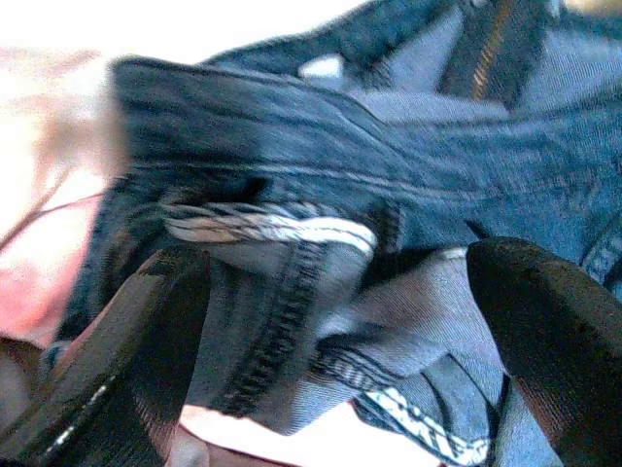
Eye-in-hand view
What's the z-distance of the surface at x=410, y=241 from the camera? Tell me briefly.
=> 132 millimeters or so.
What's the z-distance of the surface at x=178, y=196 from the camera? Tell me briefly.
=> 127 millimeters or so.
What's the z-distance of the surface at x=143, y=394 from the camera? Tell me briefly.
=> 65 millimeters or so.
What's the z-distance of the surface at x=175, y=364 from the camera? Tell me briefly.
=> 78 millimeters or so.
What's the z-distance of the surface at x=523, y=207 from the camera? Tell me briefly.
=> 140 millimeters or so.
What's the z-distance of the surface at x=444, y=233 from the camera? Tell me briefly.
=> 134 millimeters or so.
